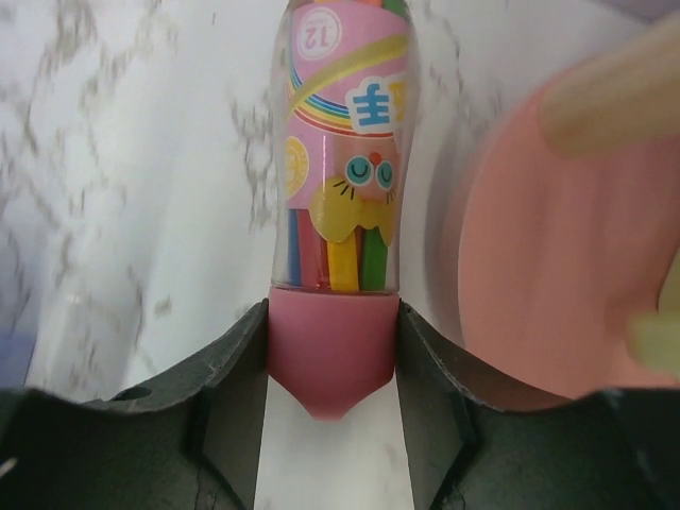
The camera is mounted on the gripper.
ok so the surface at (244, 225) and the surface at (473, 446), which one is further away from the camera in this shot The surface at (244, 225).
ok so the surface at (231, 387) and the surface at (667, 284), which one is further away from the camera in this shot The surface at (667, 284).
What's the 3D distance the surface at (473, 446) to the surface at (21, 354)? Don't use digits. Six inches.
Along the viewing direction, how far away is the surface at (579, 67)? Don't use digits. Five inches.
